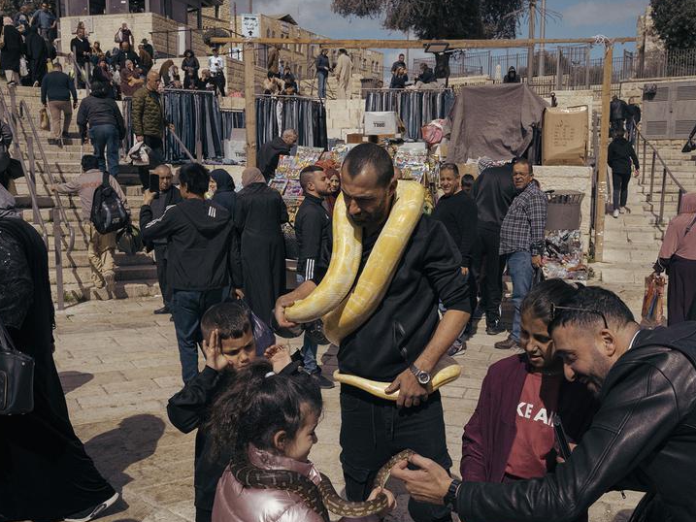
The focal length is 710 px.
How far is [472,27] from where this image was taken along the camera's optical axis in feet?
103

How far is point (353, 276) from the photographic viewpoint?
308cm

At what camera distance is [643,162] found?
2020 cm

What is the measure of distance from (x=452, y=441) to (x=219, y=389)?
2926mm

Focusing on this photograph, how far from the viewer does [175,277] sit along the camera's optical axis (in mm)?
5603

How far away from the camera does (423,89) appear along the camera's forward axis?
14922 millimetres

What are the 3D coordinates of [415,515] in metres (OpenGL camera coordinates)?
(0.29, -1.11, -3.08)

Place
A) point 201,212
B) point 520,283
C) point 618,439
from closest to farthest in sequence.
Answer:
point 618,439, point 201,212, point 520,283

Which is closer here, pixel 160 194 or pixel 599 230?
pixel 160 194

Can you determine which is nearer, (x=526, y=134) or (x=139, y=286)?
(x=139, y=286)

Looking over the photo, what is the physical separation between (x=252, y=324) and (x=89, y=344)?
18.4 feet

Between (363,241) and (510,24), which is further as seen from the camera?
(510,24)

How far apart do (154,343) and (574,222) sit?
6.64 m

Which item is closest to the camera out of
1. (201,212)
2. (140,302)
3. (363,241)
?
(363,241)

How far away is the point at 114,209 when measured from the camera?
922 centimetres

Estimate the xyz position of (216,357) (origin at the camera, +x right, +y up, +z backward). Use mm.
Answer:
(-566, -417, -3024)

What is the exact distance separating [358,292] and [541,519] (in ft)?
4.11

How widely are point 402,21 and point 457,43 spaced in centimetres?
2073

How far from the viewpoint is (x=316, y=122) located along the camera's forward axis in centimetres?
1541

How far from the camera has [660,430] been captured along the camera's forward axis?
1.99 meters

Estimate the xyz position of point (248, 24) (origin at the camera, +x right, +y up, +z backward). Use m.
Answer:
(-5.10, 12.17, -36.20)

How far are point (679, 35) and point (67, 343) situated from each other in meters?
31.7

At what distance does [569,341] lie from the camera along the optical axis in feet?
7.67
